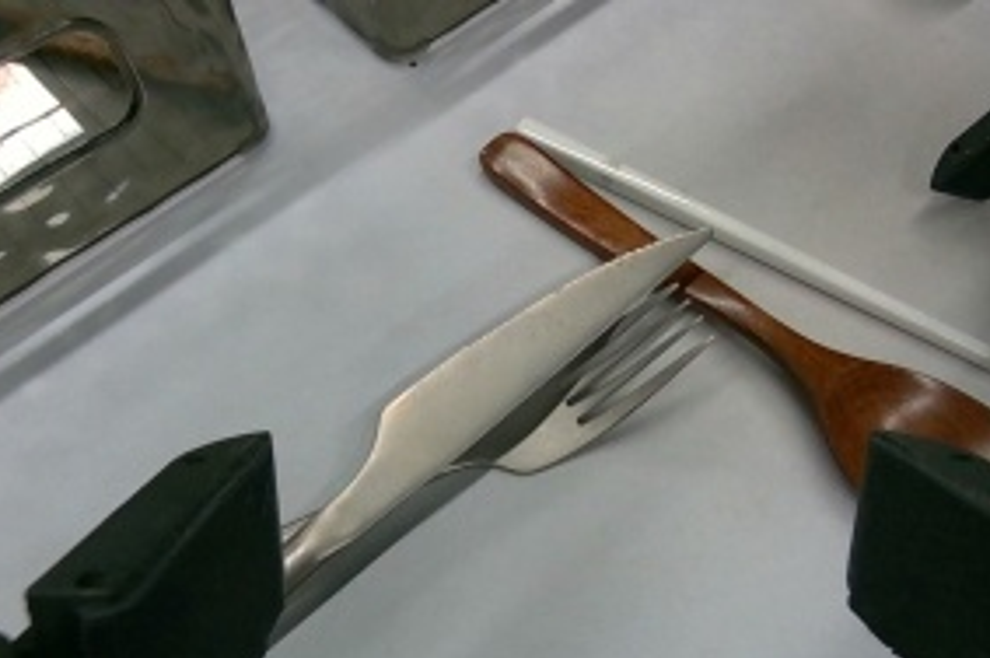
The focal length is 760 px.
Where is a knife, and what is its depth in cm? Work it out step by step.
Pixel: (449, 411)
Edge pixels: (452, 356), (503, 418)
Size in pixels = √((503 - 452)² + (418 - 356)²) = 80 px
Actual size ≈ 2.0 cm
Depth = focal length × actual size / size in pixels = 760 × 2.0 / 80 = 19.0 cm
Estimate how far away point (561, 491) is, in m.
0.192
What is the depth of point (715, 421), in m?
0.200
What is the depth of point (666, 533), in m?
0.189
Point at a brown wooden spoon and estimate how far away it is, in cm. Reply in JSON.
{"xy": [869, 397], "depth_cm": 19.0}
